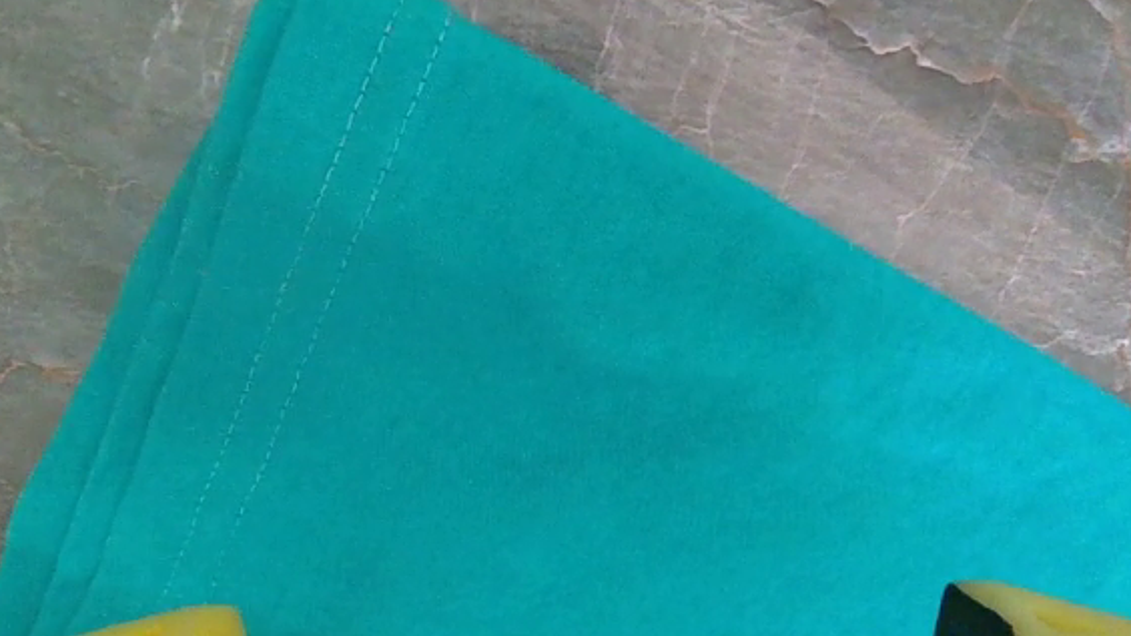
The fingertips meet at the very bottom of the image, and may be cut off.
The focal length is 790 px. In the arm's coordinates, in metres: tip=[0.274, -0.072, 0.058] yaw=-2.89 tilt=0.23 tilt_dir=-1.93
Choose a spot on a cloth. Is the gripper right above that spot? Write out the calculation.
Cloth: pixel (584, 480)
Spot straight below the gripper: (555, 465)
Offset right in the image ≈ 0.005 m
Offset up in the image ≈ -0.003 m
Image right, in the arm's axes = (cos(yaw), sin(yaw)) = (cos(-2.89), sin(-2.89)) = (-0.969, -0.249)
Image up, in the arm's axes = (-sin(yaw), cos(yaw)) = (0.249, -0.969)
Move = offset right × image right + offset up × image up = 0.005 × (-0.969, -0.249) + (-0.003) × (0.249, -0.969) = (-0.006, 0.002) m
Goal = tip + move = (0.274, -0.072) + (-0.006, 0.002) = (0.268, -0.070) m
Distance to move = √((-0.006)² + 0.002²) = 0.006 m
Lined up (within 0.02 m)? 0.006 < 0.02, so yes
